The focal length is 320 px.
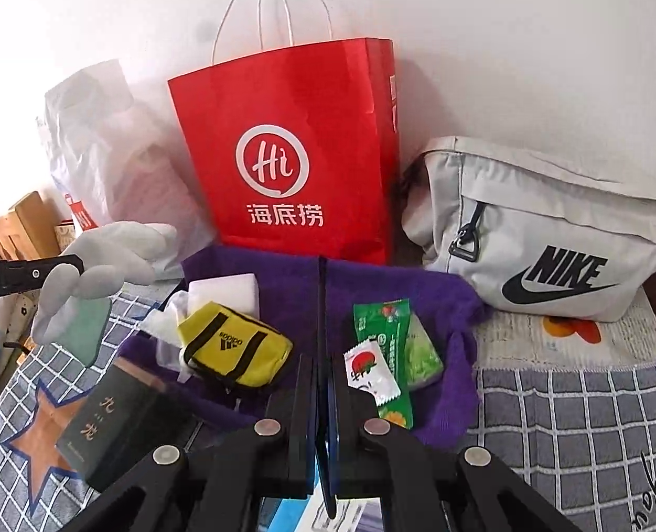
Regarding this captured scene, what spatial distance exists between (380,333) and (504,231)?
161 millimetres

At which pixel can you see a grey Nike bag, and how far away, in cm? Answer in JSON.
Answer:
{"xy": [551, 239], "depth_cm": 26.3}

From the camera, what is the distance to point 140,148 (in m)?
0.354

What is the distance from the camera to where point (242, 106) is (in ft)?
0.967

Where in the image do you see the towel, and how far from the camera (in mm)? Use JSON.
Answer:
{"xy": [294, 286], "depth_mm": 389}

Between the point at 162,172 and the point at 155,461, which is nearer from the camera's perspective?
the point at 155,461

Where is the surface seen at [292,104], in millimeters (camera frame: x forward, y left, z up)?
(282, 33, 155)

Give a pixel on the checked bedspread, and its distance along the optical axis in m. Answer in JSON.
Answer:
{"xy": [577, 438], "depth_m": 0.198}

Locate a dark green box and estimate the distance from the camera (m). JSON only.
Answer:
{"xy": [121, 428], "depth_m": 0.200}

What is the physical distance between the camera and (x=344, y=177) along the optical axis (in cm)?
31.7

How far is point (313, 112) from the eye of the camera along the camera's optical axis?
28.1cm

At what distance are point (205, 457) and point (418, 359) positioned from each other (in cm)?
23.5

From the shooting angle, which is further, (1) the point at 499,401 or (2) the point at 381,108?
(2) the point at 381,108

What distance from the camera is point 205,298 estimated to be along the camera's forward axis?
34.2 centimetres

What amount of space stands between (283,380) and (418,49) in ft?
1.309

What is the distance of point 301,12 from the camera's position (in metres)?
0.309

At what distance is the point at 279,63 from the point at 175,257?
291mm

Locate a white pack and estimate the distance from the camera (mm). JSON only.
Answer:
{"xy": [223, 291], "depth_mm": 349}

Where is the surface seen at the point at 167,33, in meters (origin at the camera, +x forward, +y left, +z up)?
(0.352, 0.242, 0.360)

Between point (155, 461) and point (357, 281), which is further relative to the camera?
point (357, 281)

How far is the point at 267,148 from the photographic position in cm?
31.8

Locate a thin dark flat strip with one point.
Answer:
(323,302)

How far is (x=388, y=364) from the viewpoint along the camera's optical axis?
0.266 metres
